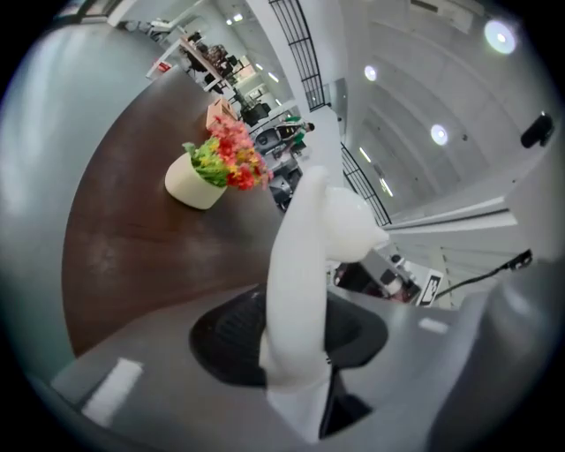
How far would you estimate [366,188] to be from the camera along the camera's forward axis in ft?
18.08

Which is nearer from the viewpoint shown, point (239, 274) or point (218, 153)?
point (218, 153)

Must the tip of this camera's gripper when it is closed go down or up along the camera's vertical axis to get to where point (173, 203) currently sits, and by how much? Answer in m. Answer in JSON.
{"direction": "up", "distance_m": 0.084}

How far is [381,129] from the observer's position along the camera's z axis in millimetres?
4811

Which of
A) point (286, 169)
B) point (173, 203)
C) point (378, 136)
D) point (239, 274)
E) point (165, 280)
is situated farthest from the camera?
point (378, 136)

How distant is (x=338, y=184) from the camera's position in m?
4.18

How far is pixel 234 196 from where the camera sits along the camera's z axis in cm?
39.7

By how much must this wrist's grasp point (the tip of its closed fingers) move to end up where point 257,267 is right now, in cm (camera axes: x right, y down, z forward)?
(-7.8, 6.7, 22.4)

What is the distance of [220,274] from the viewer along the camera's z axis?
0.22 metres

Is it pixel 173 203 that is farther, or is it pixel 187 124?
pixel 187 124

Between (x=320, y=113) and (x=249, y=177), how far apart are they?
20.058 ft

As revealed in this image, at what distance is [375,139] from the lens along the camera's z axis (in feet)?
18.65

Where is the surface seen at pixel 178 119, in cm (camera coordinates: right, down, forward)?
(-30.9, -29.9, 27.1)

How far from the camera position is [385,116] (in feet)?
13.32

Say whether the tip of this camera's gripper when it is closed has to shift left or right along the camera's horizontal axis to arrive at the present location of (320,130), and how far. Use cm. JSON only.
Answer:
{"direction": "right", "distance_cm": 133.4}

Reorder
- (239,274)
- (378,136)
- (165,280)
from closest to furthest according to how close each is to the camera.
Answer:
(165,280), (239,274), (378,136)

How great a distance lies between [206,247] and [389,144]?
26.284ft

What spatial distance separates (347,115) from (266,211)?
7.78 meters

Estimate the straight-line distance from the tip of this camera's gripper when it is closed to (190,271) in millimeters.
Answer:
160

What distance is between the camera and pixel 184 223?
198 mm

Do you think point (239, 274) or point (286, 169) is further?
point (286, 169)

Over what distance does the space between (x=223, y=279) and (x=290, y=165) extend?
133.20 inches

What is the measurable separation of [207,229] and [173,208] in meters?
0.07

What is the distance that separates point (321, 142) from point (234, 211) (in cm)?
503.9

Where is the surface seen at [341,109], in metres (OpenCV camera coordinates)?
(2.729, -5.368, 4.930)

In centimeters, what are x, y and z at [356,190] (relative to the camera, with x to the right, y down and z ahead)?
(335.0, -144.4, 565.0)

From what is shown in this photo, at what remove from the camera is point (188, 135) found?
0.964 feet
